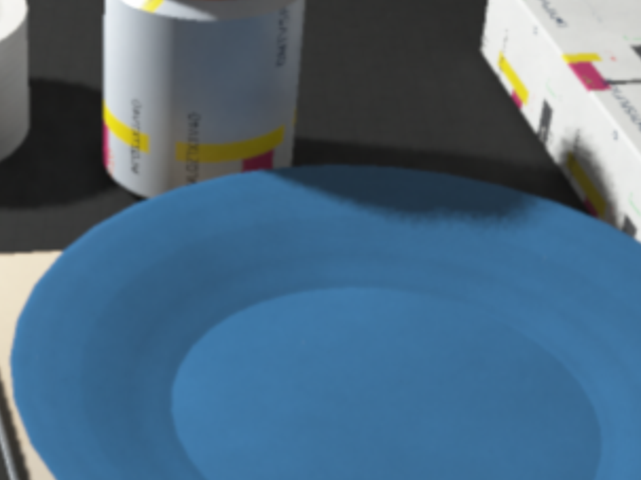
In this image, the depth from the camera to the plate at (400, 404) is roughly 17.7 inches.
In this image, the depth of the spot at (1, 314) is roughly 18.8 inches.
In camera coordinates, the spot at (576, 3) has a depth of 24.4 inches.
